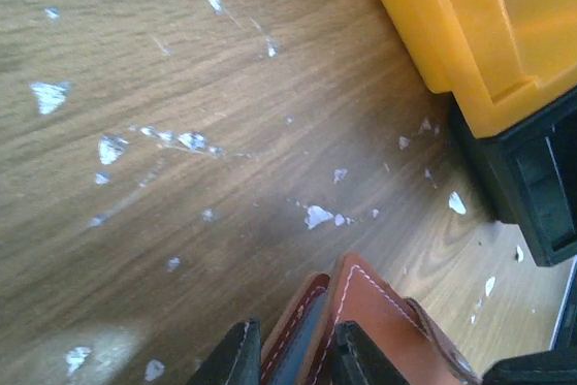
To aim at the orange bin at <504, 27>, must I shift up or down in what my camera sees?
Up.
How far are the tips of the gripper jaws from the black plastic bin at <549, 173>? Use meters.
0.165 m.
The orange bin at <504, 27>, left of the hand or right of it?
Right.
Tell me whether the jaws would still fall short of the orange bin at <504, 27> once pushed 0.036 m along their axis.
Yep.
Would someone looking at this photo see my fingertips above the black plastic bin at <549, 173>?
Nope.
